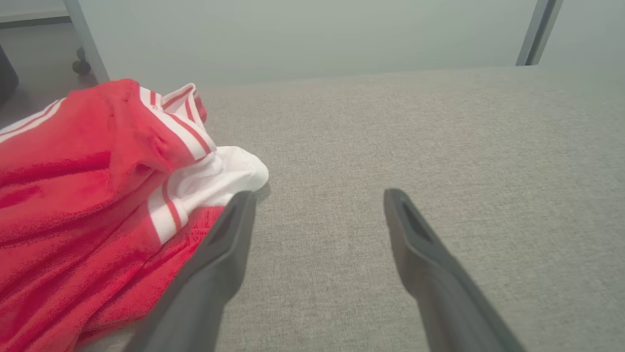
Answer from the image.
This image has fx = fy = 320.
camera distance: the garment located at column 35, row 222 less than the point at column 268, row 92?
yes
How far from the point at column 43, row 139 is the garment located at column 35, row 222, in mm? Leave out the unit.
67
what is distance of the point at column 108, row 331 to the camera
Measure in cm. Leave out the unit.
17.9
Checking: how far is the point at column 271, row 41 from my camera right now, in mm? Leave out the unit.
642
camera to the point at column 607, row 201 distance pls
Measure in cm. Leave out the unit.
23.4
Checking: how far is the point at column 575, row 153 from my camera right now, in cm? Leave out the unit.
27.3
